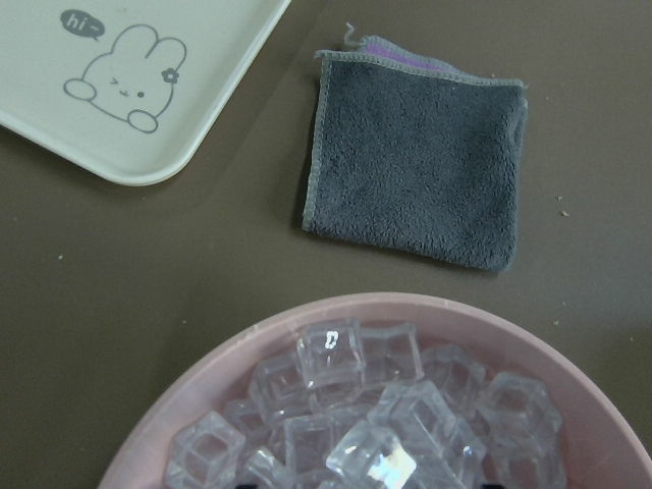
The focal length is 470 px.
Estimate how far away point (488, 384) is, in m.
0.189
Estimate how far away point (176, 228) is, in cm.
26.2
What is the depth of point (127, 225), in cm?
25.9
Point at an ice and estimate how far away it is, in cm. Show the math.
Pixel: (207, 448)
Endpoints: (172, 445), (236, 459)
Apparent size = √((236 - 172)² + (459 - 445)²) = 66 px
Real size ≈ 2.5 cm
Distance from the camera = focal length × real size / apparent size = 470 × 2.5 / 66 = 17.8 cm
